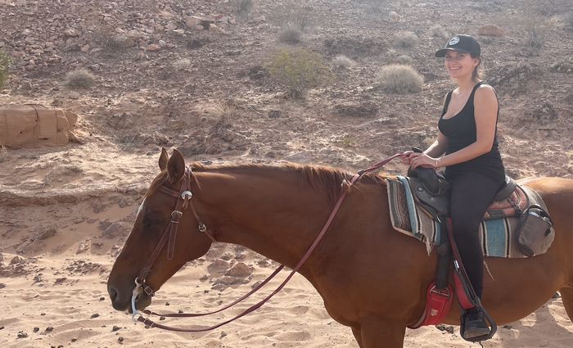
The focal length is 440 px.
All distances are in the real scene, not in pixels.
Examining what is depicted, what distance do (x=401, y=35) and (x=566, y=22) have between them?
8002mm

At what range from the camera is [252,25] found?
1928 cm

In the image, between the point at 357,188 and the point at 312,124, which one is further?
the point at 312,124

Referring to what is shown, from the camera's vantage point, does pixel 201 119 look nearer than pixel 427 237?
No

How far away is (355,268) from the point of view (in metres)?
2.77

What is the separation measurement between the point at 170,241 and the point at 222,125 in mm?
8373

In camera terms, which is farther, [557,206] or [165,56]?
[165,56]

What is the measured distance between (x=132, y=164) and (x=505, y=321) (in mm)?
7915

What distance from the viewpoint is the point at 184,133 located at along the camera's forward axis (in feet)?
35.7

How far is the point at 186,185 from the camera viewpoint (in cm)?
260

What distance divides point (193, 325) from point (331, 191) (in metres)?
3.10

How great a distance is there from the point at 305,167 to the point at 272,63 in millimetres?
11485

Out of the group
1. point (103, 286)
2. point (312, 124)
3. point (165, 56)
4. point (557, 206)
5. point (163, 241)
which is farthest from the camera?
point (165, 56)

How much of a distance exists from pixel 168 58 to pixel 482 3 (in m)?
17.9

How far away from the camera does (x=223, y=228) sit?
275 cm

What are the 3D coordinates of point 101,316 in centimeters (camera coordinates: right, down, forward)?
(-220, 170, 530)

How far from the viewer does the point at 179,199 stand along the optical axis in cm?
259

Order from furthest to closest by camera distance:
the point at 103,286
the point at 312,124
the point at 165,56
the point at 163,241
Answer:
the point at 165,56
the point at 312,124
the point at 103,286
the point at 163,241

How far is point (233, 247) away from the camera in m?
7.07

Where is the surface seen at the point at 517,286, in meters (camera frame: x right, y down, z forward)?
(1.56, 0.76, 3.00)

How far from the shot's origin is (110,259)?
22.7ft

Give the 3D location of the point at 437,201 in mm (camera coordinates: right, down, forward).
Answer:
(992, 183, 2920)

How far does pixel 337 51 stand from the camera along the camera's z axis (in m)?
16.4
